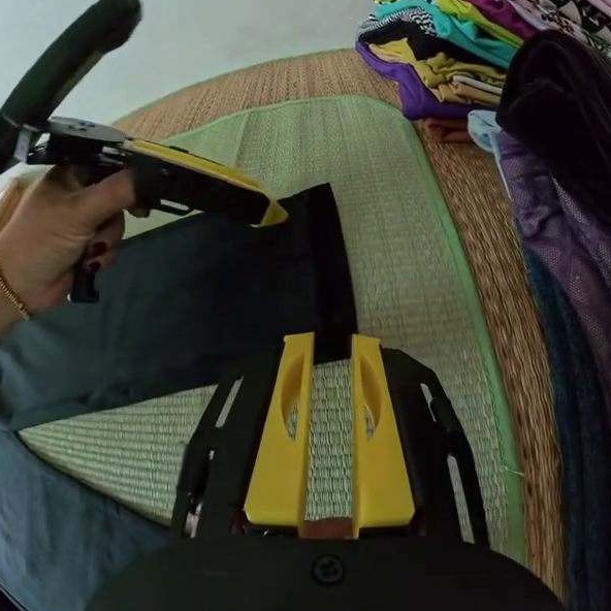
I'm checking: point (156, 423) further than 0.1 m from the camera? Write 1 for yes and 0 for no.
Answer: 1
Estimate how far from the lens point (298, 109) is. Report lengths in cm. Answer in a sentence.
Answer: Looking through the camera, point (298, 109) is about 46.9 cm away.
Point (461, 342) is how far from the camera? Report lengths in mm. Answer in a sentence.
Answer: The distance from the camera to point (461, 342) is 224 mm.
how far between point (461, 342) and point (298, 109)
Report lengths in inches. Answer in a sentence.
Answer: The vector from point (461, 342) to point (298, 109) has a length of 18.9 in.
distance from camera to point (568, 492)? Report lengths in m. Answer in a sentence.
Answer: Point (568, 492) sits 0.134 m from the camera.
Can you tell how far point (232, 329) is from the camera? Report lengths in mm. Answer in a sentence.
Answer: Relative to the camera, point (232, 329) sits at a depth of 277 mm.
